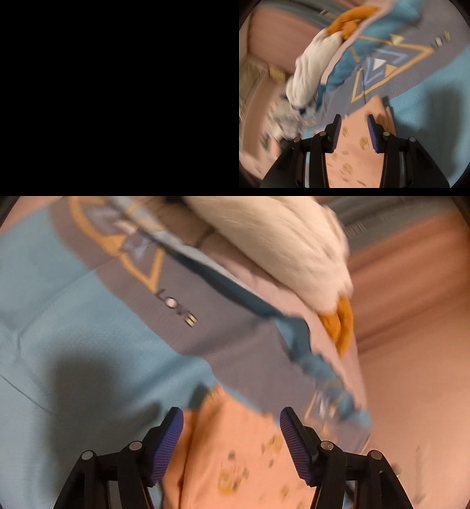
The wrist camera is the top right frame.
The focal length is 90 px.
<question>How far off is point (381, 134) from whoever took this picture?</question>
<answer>Approximately 3.2 inches.</answer>
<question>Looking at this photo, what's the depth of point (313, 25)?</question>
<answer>Point (313, 25) sits about 28.2 inches away.</answer>
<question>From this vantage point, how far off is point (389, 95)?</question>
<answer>Depth: 6.8 inches.</answer>
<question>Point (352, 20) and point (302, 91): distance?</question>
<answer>Around 17.5 inches.</answer>
